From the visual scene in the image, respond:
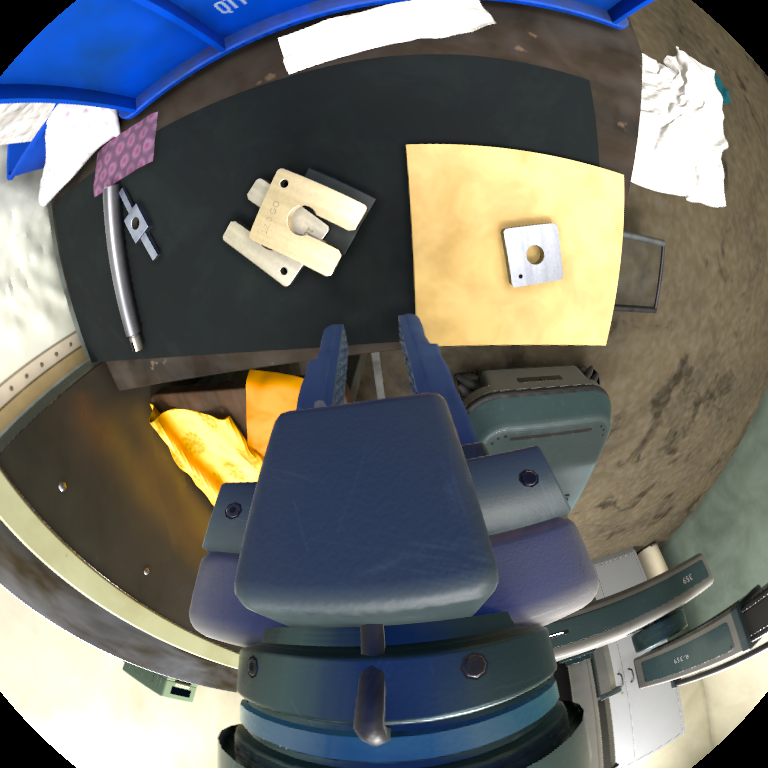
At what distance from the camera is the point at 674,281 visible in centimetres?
62.9

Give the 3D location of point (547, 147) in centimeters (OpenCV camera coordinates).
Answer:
(10.1, -14.6, 12.2)

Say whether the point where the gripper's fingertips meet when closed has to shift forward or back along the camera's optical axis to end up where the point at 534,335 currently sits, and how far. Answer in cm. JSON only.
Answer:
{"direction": "forward", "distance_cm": 1.9}

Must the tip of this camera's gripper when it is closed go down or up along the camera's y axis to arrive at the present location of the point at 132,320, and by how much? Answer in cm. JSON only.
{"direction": "up", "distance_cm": 2.5}

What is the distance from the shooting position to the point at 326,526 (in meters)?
0.032

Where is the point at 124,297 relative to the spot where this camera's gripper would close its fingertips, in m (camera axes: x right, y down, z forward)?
(-0.211, -0.043, 0.008)

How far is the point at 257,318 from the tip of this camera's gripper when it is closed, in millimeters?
91

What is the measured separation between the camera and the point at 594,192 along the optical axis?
0.128m

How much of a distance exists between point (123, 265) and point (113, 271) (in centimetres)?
1.0

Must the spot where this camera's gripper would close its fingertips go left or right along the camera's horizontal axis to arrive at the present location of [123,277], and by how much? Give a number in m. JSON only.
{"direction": "left", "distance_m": 0.209}

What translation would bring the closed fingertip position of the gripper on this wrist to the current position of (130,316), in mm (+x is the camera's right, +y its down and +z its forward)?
(-210, -29, 18)

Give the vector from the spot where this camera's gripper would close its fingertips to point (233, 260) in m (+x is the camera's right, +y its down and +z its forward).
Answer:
(-0.097, -0.056, 0.007)

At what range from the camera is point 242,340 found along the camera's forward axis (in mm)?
205

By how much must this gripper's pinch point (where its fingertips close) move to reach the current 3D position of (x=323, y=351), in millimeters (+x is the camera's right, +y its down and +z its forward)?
(-22, 14, -30)

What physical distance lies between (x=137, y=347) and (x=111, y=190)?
0.141 metres

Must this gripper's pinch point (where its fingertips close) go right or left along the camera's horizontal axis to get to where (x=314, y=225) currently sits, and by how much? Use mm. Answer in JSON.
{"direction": "left", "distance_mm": 34}

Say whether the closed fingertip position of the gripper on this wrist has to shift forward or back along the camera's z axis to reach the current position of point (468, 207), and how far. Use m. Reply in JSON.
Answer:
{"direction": "back", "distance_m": 0.019}

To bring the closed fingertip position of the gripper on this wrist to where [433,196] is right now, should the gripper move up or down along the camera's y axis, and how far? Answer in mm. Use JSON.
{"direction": "up", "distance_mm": 79}

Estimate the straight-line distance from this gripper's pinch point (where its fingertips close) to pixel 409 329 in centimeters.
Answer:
3.0
